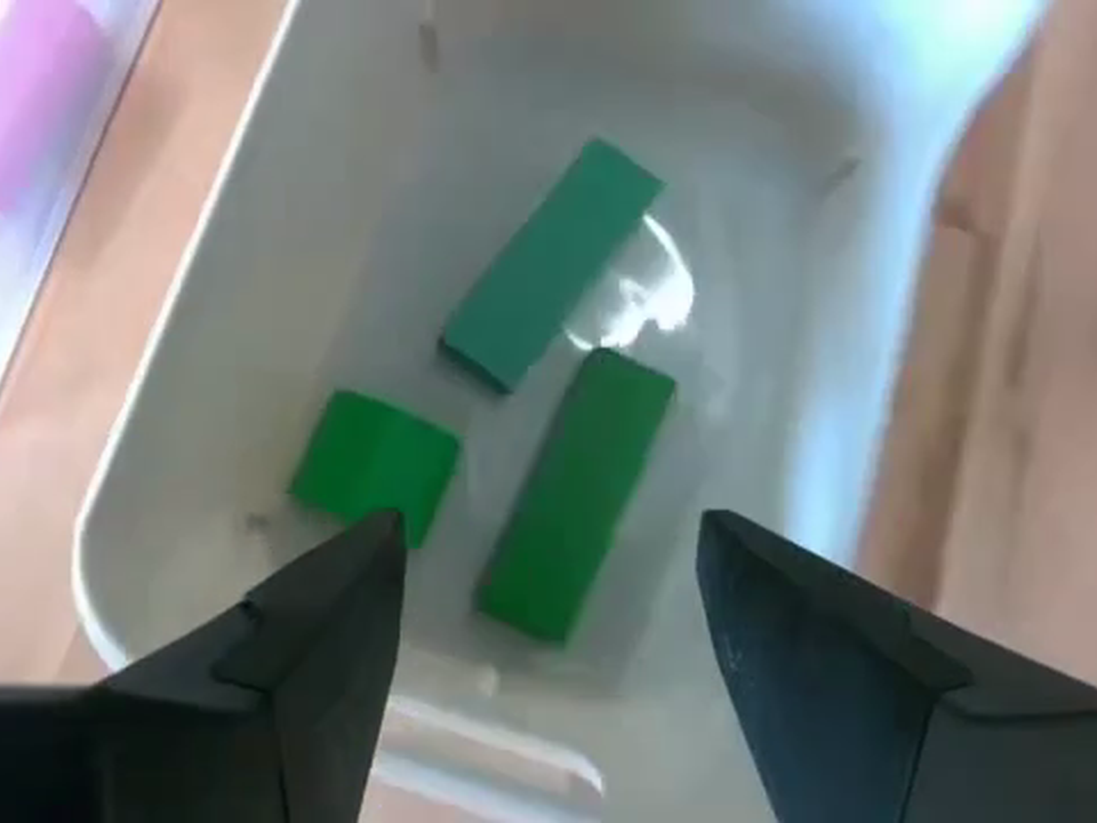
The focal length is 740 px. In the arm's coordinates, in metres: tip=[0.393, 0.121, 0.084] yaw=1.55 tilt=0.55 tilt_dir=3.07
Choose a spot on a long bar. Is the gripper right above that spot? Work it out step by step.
Long bar: at (547, 266)
Going straight down, the gripper lands at: (528, 555)
Gap right in the image ~ 0.005 m
Gap up in the image ~ 0.077 m
Image right, in the arm's axes = (cos(yaw), sin(yaw)) = (cos(1.55), sin(1.55)) = (0.021, 1.000)
Image up, in the arm's axes = (-sin(yaw), cos(yaw)) = (-1.000, 0.021)
Move = gap right * image right + gap up * image up = 0.005 * (0.021, 1.000) + 0.077 * (-1.000, 0.021) = (-0.077, 0.007) m
Goal = tip + move = (0.393, 0.121) + (-0.077, 0.007) = (0.316, 0.128) m
Distance to move = sqrt((-0.077)**2 + 0.007**2) = 0.077 m
Lined up (within 0.02 m)? 0.077 >= 0.02, so no
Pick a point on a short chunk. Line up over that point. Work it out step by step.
Short chunk: at (371, 465)
Going straight down, the gripper lands at: (528, 555)
Gap right in the image ~ -0.040 m
Gap up in the image ~ 0.022 m
Image right, in the arm's axes = (cos(yaw), sin(yaw)) = (cos(1.55), sin(1.55)) = (0.021, 1.000)
Image up, in the arm's axes = (-sin(yaw), cos(yaw)) = (-1.000, 0.021)
Move = gap right * image right + gap up * image up = -0.040 * (0.021, 1.000) + 0.022 * (-1.000, 0.021) = (-0.023, -0.040) m
Goal = tip + move = (0.393, 0.121) + (-0.023, -0.040) = (0.370, 0.081) m
Distance to move = sqrt((-0.023)**2 + (-0.040)**2) = 0.046 m
Already lined up (within 0.02 m)? 0.046 >= 0.02, so no
